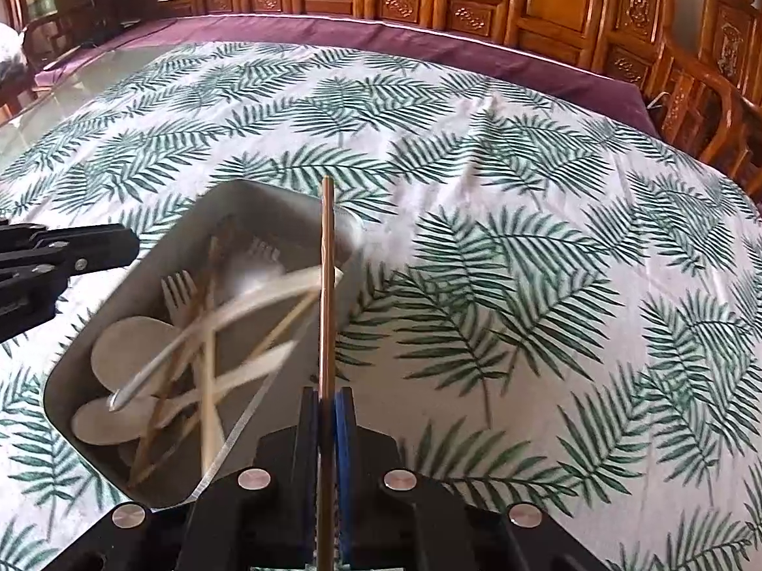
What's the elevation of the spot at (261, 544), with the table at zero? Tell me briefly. Its height is 14.8 centimetres.
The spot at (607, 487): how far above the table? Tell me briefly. Its height is 0.0 centimetres.
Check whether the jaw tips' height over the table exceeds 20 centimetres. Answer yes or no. No
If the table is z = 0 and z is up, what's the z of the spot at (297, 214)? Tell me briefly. It's 3.9 centimetres up.
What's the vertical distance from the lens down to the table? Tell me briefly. It's 22.7 centimetres up.
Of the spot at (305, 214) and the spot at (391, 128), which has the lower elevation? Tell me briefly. The spot at (391, 128) is lower.
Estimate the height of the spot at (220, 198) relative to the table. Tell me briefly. Its height is 4.7 centimetres.
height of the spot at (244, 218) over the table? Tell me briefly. It's 2.7 centimetres up.
